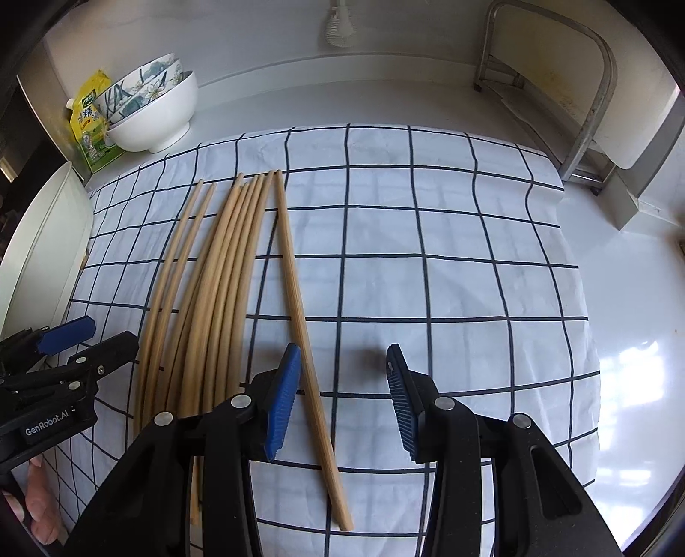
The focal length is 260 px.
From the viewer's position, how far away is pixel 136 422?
0.375 feet

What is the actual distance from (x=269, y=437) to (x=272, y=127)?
0.28 m

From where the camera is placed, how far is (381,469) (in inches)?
4.18

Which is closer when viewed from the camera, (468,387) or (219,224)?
(468,387)

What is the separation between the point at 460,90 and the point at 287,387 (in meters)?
0.41

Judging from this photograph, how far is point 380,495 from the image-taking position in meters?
0.10

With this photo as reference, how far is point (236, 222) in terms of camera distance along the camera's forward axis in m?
0.17

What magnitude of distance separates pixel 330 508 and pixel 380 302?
0.11m

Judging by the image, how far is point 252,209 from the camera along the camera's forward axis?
170mm

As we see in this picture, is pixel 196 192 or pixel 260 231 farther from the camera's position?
pixel 196 192

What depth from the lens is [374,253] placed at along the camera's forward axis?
0.506 feet

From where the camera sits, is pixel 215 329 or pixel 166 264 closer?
pixel 215 329

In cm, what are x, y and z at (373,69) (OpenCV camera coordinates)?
(4.0, -30.1, 26.0)

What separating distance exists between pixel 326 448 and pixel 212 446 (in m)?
0.07

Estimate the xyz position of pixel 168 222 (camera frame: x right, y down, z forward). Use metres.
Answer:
(-0.149, -0.059, 0.182)

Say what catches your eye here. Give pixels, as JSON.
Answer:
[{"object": "pale board", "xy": [631, 118]}]

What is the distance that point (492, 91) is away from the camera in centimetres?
22.8

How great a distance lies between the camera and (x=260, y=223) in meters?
0.17
